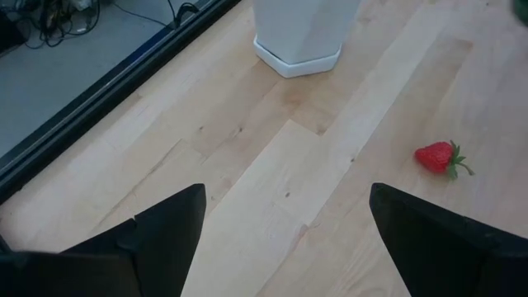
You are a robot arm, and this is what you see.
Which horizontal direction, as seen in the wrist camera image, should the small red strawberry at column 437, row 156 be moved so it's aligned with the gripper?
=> left
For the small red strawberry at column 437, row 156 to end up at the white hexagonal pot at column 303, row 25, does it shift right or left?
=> left
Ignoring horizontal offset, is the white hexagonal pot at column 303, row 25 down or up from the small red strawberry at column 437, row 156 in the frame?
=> up
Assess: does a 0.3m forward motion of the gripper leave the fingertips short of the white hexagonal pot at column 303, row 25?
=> no
